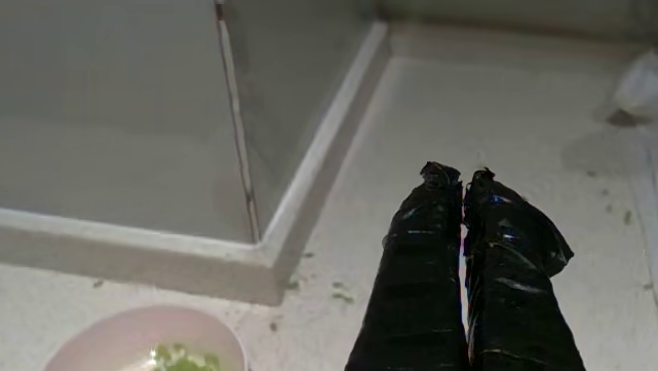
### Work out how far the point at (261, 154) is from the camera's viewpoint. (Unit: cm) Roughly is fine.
45 cm.

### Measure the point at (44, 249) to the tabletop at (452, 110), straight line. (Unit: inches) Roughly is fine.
16 in.

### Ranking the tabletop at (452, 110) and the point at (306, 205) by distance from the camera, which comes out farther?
The tabletop at (452, 110).

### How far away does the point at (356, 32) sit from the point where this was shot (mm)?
702 mm.

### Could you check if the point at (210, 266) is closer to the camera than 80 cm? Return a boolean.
True

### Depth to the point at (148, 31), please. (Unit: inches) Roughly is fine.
15 in.

